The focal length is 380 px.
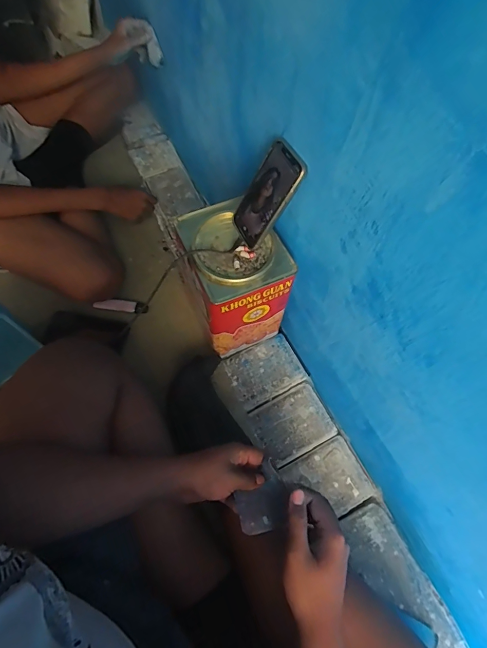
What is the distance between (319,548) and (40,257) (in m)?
0.675

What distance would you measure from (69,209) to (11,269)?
0.166 m

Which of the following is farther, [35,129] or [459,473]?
[35,129]

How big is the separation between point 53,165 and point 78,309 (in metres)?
0.415

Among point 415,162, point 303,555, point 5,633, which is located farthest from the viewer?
point 303,555

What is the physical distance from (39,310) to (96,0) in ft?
3.755

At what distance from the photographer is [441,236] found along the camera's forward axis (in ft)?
1.033

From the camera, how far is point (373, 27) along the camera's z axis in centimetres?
28.5

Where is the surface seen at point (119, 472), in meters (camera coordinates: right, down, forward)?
(-0.152, 0.180, 0.480)

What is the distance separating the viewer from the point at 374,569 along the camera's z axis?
2.021 feet

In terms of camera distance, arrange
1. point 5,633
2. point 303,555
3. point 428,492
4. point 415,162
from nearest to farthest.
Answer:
point 5,633 → point 415,162 → point 303,555 → point 428,492

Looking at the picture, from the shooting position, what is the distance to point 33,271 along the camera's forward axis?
0.740 metres

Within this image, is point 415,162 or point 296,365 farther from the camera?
point 296,365

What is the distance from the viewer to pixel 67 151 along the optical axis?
914 mm

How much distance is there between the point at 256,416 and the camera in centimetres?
71.0

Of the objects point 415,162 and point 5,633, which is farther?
point 415,162

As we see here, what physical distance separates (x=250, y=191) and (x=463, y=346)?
1.095 feet

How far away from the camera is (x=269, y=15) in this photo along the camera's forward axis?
1.294 ft

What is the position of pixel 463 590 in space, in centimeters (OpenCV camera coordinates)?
(29.3, 35.3, 53.8)

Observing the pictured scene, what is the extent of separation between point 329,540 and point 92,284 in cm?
58.5

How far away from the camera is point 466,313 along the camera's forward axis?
1.076ft

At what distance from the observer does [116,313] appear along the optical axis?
774 mm

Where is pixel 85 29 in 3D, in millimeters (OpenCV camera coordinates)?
(-562, -1047, 1268)
